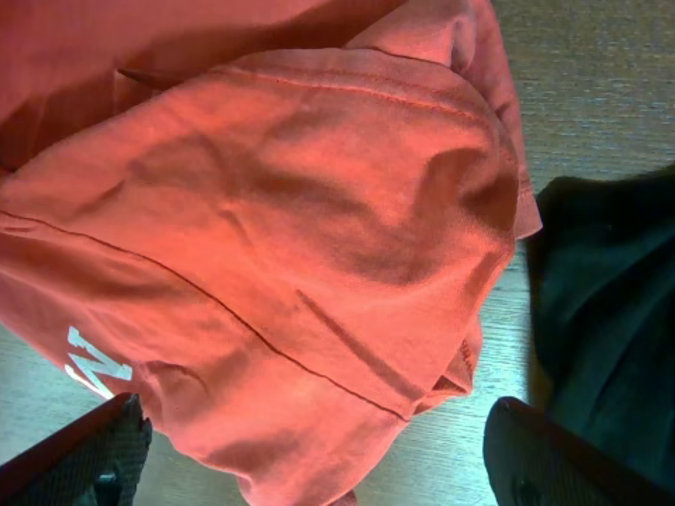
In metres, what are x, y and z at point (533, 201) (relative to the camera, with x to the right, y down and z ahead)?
(0.083, -0.022, 0.196)

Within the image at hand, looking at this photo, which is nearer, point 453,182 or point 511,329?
point 453,182

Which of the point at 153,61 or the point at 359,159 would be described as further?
the point at 153,61

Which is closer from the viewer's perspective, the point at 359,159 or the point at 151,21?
the point at 359,159

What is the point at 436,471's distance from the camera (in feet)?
0.868

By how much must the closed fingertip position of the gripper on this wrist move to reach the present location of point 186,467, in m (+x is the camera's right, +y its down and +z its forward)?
(-0.093, 0.105, 0.196)

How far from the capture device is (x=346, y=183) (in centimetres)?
15.2

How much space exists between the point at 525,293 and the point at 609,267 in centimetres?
3.9

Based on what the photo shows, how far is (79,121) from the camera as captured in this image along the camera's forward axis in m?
0.215

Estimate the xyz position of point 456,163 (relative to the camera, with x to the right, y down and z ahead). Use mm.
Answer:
(40, -30, 155)

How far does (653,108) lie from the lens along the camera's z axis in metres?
0.191

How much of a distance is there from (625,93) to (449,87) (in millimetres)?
88

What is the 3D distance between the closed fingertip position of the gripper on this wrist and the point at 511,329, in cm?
16.3

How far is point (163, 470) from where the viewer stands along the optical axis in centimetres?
29.5

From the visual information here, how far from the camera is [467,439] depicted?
10.02 inches

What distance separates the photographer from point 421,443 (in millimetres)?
260

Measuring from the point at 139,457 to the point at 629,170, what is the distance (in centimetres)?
21.2

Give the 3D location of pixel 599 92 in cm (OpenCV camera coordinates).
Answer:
(10.8, -6.6, 19.1)

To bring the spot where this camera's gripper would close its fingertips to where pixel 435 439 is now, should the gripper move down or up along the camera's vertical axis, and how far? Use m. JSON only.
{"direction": "down", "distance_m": 0.070}

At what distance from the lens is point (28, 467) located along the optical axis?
0.198 ft

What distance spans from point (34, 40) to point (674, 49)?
0.279 meters

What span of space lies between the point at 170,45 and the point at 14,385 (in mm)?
245

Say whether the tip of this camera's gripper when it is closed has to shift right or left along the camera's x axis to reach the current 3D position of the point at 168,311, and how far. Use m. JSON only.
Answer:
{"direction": "left", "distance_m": 0.056}

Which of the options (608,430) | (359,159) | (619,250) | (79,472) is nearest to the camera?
(79,472)

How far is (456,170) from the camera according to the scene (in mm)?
155

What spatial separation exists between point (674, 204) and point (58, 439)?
0.224 meters

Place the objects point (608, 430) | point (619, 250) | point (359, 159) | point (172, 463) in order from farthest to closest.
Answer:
1. point (172, 463)
2. point (608, 430)
3. point (619, 250)
4. point (359, 159)
